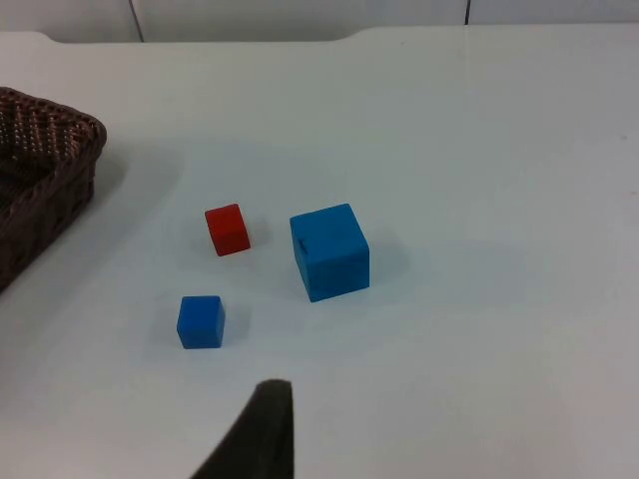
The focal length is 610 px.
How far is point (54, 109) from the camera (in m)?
0.541
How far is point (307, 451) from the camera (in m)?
0.396
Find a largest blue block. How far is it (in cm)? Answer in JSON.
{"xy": [329, 252], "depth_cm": 44.0}
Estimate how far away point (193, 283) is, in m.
0.494
